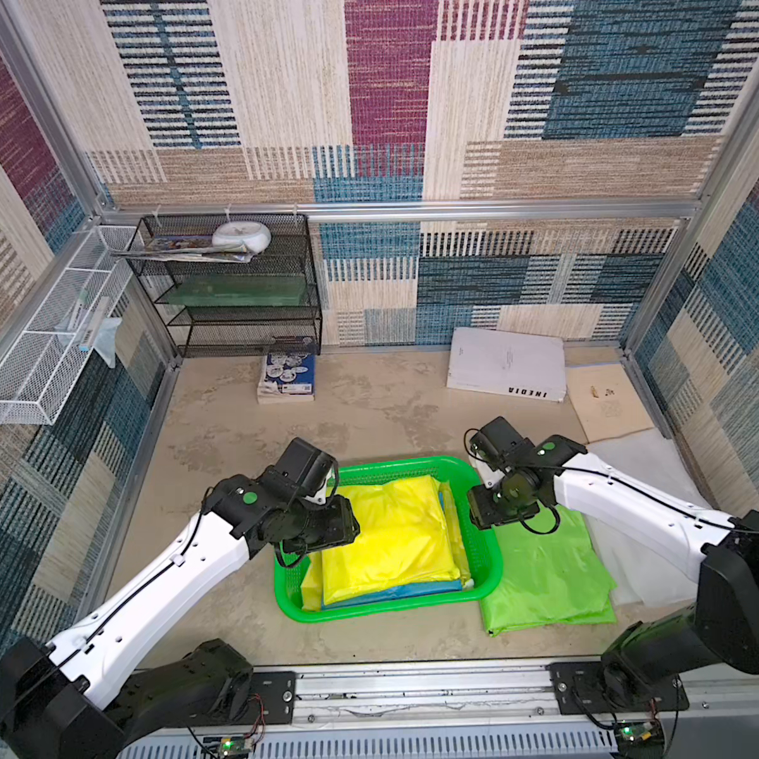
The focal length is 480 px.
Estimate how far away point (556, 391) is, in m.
1.099
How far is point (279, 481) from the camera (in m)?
0.587
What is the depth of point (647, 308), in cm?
116.4
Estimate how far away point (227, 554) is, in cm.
48.0
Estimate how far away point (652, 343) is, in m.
1.177
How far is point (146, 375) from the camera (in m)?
1.157
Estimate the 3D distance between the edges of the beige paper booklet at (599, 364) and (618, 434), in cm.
19.4
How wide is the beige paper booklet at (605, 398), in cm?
16.4
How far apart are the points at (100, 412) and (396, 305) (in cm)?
68.4
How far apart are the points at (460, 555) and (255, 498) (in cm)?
47.6
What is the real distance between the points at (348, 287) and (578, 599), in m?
0.795
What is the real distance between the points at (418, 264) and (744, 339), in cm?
65.0
